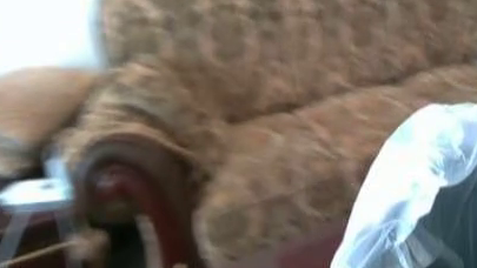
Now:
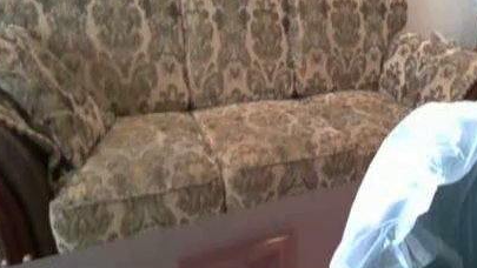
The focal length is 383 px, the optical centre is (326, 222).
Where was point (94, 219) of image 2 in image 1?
[236, 224]
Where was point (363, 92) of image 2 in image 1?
[456, 66]
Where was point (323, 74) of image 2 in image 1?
[417, 54]
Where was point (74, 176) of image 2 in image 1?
[214, 186]
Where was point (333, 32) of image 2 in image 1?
[425, 9]
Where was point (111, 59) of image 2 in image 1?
[224, 71]
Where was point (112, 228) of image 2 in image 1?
[251, 231]
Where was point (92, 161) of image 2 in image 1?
[225, 170]
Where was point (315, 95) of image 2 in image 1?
[410, 77]
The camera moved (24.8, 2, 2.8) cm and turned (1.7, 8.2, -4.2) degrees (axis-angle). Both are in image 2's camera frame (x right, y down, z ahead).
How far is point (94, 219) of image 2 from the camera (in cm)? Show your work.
Match in image 1: (236, 224)
Lens distortion: small
Corrected for the turn = (236, 224) rotated by (-1.7, -8.2, 4.2) degrees = (175, 227)
Disparity in x = 175 − 94 = 81 px
Pixels from centre = 175 − 326 = -151 px
Depth = (focal length × move right − pixels from centre × move ahead) / disparity = (383 × 24.8 − (-151) × 2.8) / 81 = (9498.4 − (-422.8)) / 81 = 9921.2 / 81 = 122.5 cm
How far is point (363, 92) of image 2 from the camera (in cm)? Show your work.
Match in image 1: (456, 66)
Lens distortion: small, but non-square pixels can throw off triangulation
Depth by eye ≈ 210.7 cm
